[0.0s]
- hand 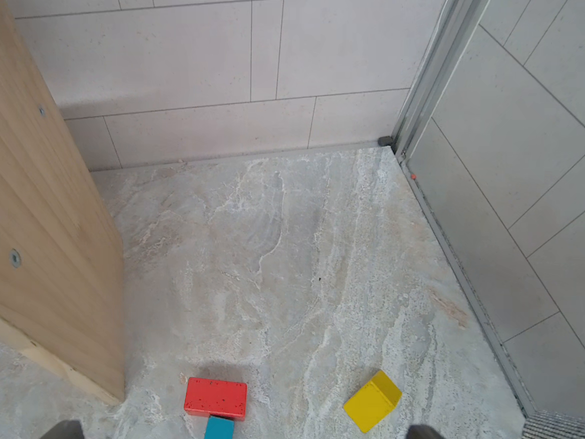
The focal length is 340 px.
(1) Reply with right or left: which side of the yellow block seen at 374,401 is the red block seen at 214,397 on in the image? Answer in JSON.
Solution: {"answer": "left"}
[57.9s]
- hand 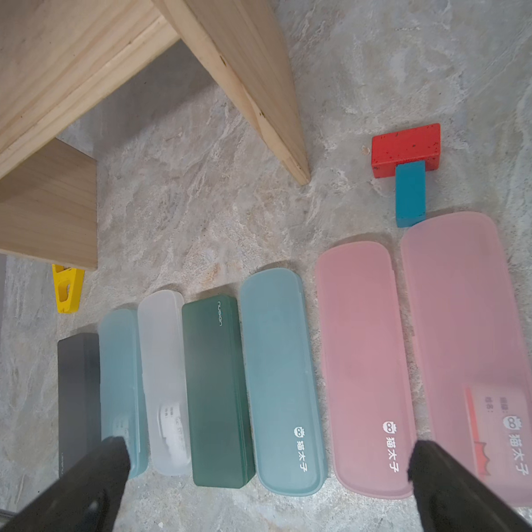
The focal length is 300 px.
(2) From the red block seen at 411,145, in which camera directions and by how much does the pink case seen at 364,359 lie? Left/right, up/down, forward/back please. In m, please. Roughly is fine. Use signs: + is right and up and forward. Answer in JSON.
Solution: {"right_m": -0.04, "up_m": -0.19, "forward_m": 0.02}
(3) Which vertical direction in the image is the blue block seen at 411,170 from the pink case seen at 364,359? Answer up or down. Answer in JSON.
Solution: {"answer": "up"}
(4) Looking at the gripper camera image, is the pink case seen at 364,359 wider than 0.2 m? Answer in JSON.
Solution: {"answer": false}
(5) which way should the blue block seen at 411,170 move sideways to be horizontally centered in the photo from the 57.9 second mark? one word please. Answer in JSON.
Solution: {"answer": "left"}
